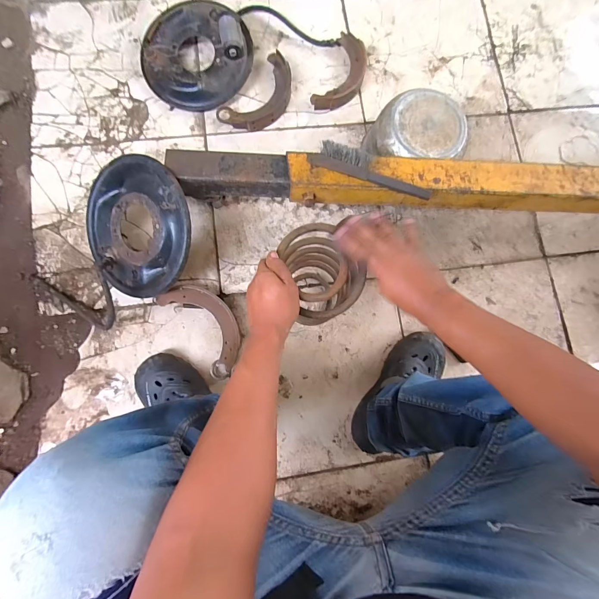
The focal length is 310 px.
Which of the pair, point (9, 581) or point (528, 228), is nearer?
point (9, 581)

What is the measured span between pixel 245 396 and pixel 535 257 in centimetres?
82.7

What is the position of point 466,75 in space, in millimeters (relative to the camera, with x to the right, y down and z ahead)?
(443, -593, 834)

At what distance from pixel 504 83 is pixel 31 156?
1200mm

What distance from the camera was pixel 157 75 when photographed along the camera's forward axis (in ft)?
2.465

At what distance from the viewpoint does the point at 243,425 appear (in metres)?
0.288

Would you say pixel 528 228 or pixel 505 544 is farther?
pixel 528 228

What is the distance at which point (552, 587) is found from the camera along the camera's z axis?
11.55 inches

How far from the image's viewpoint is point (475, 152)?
80.5 centimetres

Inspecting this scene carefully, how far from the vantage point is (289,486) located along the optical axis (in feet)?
2.162

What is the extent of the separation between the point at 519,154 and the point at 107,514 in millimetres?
1070

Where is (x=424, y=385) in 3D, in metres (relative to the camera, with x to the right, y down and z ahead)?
(0.202, 0.140, 0.510)

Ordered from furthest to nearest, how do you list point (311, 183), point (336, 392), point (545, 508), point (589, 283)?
1. point (589, 283)
2. point (336, 392)
3. point (311, 183)
4. point (545, 508)

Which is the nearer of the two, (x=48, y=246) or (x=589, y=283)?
(x=48, y=246)

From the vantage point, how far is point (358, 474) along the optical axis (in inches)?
26.67

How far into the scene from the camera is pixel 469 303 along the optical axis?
35.7 centimetres

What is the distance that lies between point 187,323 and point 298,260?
0.296 meters

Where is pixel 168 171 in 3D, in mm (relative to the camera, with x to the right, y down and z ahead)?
(-233, -228, 562)

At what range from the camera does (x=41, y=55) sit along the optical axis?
0.757 m

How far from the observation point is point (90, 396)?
2.177 ft

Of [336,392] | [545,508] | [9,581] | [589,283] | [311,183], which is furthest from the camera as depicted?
[589,283]

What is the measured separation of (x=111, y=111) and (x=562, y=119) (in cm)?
116.1

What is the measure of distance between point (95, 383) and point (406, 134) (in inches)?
33.25
